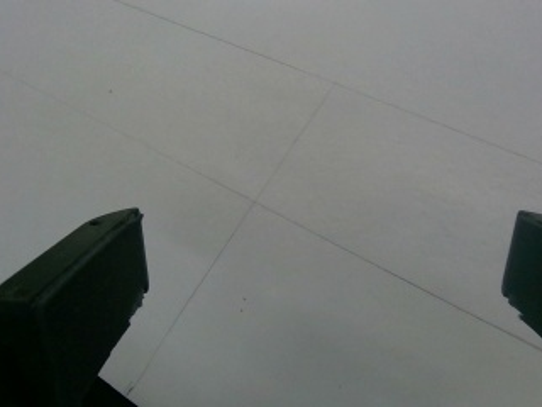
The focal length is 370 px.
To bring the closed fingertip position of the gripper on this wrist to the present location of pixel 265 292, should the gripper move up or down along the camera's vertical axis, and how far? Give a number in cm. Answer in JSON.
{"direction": "down", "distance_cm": 3.7}

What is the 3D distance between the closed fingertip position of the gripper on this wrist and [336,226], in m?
0.08

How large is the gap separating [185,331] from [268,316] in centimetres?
4.0

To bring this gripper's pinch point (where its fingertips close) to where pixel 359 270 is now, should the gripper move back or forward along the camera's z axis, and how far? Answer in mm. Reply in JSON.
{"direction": "forward", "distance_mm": 67}

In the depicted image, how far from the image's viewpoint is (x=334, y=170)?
0.20 m

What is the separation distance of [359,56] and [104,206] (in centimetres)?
18.0

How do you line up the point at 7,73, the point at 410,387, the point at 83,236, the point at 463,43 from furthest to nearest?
the point at 7,73, the point at 463,43, the point at 410,387, the point at 83,236

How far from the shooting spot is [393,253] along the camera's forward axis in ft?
0.59

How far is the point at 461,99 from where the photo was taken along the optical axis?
0.21 metres

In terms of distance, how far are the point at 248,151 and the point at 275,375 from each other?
11.9 cm

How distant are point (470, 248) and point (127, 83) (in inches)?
8.97

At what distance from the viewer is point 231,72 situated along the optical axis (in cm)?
24.0

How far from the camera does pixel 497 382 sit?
0.15 meters

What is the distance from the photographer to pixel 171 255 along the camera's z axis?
0.19 meters

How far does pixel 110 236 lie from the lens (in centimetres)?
7.7

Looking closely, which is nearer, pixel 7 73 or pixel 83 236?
pixel 83 236

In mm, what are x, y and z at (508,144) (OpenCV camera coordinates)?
(132, -32, 197)

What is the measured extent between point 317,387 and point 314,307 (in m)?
0.03

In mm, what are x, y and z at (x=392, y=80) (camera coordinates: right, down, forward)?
(75, -76, 224)

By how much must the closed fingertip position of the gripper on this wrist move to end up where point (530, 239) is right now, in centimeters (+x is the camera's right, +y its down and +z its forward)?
(4.5, 0.2, -3.1)

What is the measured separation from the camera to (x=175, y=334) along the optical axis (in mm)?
177

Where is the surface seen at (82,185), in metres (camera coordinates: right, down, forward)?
(-0.109, -0.010, 0.217)

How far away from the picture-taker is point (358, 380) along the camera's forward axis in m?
0.16

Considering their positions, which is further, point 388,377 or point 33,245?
point 33,245

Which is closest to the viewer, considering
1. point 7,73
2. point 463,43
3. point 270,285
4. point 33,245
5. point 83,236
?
point 83,236

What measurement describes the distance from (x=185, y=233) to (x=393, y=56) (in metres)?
0.17

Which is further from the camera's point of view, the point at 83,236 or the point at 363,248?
the point at 363,248
